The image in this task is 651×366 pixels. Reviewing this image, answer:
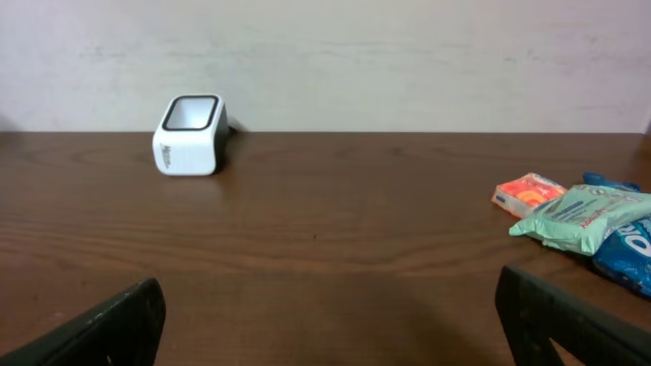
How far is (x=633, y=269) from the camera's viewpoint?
0.951ft

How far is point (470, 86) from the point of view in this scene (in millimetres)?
569

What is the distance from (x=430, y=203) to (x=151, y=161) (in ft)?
1.43

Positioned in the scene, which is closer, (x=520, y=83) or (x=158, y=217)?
(x=158, y=217)

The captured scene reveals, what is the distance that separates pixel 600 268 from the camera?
0.31 metres

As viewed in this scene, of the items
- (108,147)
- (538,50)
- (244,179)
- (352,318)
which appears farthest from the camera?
(108,147)

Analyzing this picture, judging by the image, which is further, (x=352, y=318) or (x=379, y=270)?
(x=379, y=270)

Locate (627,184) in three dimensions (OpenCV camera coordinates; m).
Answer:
(0.381, 0.004, 0.409)

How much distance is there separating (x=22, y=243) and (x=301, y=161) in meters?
0.36

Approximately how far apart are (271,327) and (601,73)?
65.6 centimetres

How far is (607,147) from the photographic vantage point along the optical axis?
547 millimetres

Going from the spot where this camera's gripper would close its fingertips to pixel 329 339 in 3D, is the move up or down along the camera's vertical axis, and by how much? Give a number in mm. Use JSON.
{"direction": "down", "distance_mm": 92}

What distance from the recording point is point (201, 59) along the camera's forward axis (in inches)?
22.18

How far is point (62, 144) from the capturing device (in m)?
0.59

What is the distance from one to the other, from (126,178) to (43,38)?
1.015 ft

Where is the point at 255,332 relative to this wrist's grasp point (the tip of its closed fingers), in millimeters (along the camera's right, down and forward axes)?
(-55, 89, 175)

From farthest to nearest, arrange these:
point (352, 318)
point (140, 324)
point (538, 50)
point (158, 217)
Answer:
point (538, 50), point (158, 217), point (352, 318), point (140, 324)

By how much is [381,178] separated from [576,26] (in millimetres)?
398

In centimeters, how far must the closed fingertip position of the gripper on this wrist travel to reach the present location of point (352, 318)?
20.4

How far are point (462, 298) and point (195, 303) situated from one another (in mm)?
240

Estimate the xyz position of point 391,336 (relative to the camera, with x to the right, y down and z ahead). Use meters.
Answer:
(0.055, 0.125, 0.265)

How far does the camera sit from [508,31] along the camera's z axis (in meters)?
0.52

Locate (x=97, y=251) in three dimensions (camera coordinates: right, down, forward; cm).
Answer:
(-24.4, 7.6, 35.5)

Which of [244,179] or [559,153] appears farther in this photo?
[559,153]

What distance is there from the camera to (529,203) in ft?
1.21

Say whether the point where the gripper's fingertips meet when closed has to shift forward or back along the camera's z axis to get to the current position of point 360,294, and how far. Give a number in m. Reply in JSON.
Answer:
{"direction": "forward", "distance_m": 0.207}

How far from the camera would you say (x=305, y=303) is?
29.4cm
